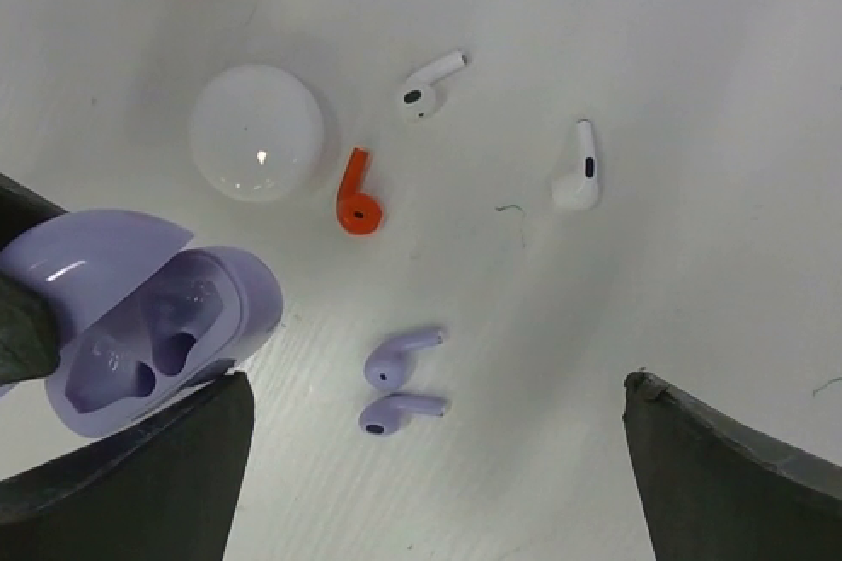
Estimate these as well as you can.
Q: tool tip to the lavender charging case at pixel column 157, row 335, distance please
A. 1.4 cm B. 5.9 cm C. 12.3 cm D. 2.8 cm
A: B
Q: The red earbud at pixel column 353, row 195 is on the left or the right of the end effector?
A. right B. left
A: B
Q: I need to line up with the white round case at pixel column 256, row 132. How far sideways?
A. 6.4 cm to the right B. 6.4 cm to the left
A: B
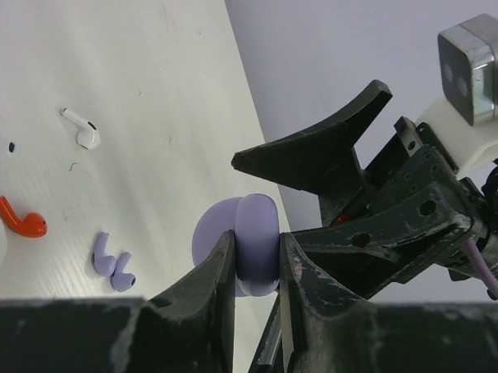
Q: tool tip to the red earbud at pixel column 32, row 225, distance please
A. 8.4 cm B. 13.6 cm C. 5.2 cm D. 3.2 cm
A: B
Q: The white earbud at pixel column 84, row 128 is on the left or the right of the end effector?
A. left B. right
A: A
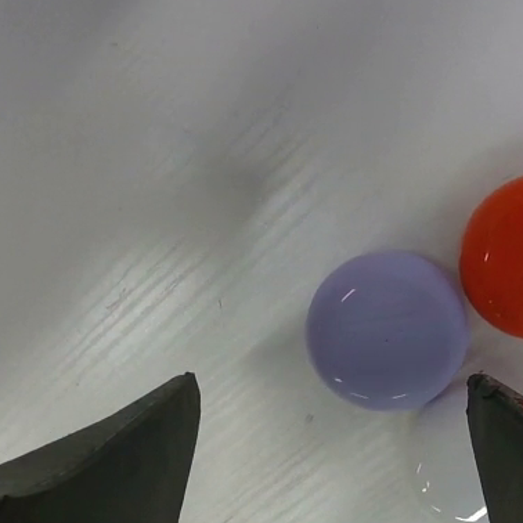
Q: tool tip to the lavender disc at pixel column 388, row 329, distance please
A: 2.3 cm
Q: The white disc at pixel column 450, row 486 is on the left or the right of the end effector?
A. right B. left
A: A
